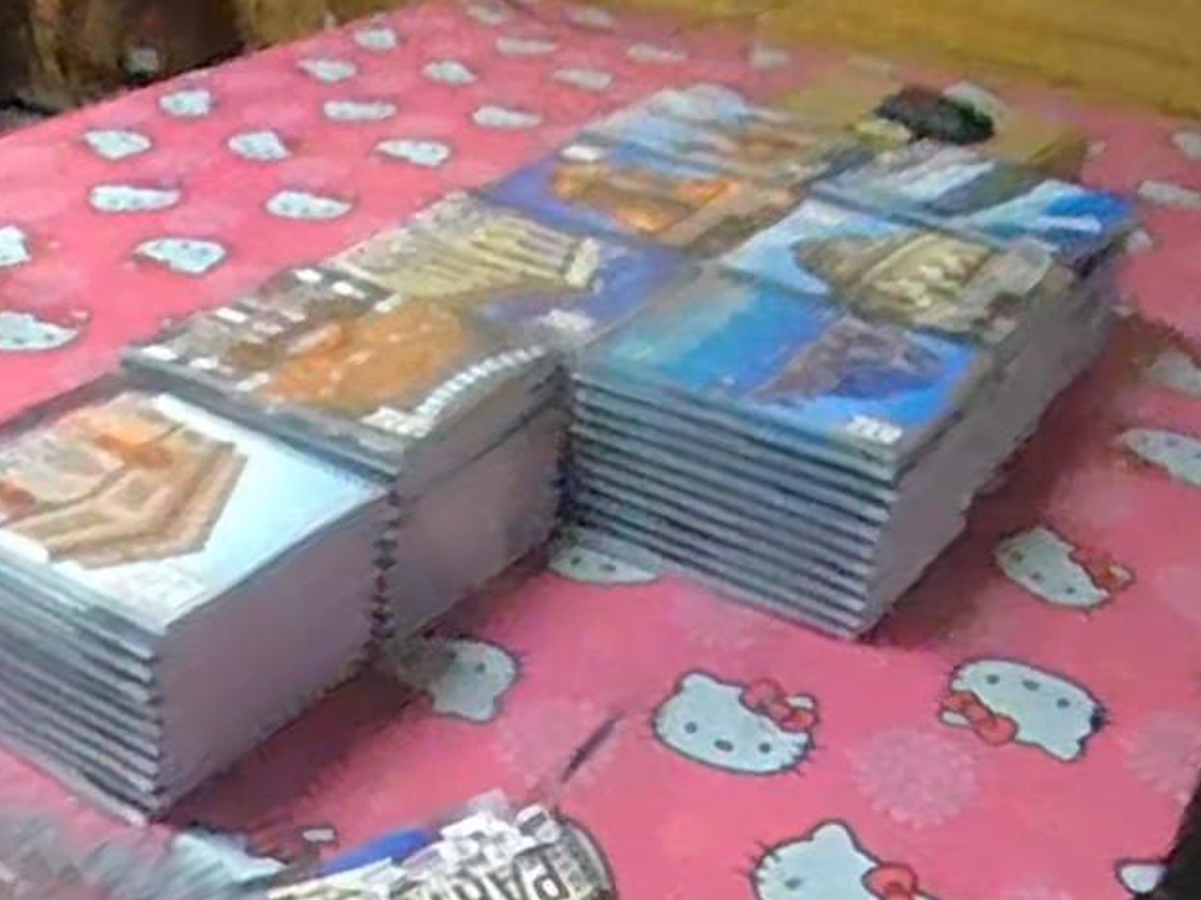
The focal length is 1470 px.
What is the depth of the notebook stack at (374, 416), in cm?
85.0
